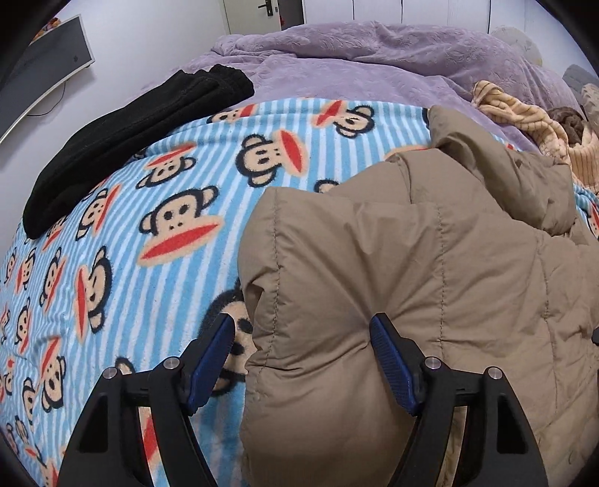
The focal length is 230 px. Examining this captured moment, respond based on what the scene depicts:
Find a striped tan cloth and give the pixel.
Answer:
(524, 116)

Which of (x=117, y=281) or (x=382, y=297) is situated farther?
(x=117, y=281)

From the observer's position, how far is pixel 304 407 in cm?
8.2

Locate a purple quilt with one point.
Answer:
(374, 60)

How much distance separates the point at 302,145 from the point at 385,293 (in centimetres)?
17.0

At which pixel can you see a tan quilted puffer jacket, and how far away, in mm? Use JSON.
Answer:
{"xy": [430, 281], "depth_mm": 100}

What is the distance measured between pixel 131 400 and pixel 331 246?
10.6 centimetres

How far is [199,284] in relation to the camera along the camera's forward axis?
14.0 cm

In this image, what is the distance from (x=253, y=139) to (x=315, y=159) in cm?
7.5

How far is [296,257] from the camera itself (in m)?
0.10

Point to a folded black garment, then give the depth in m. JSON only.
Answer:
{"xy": [124, 138], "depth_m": 0.221}

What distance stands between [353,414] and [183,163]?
10.32 inches

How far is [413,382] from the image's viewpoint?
6.2 centimetres

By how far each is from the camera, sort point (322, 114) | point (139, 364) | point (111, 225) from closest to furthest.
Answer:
point (139, 364), point (111, 225), point (322, 114)

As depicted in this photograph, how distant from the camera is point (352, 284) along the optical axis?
0.336 ft

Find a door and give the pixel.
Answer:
[261,11]

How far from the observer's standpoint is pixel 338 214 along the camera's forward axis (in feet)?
0.38

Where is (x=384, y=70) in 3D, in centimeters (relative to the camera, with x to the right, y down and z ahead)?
(20.0, -44.6, 39.7)

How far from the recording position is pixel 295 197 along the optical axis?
0.396 ft

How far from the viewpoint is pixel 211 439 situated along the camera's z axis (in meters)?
0.09

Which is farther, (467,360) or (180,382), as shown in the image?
(467,360)

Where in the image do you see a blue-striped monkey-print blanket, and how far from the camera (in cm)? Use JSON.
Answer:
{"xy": [149, 224], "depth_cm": 16.5}

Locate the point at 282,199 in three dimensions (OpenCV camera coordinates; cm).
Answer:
(-1.0, -3.0, 12.0)
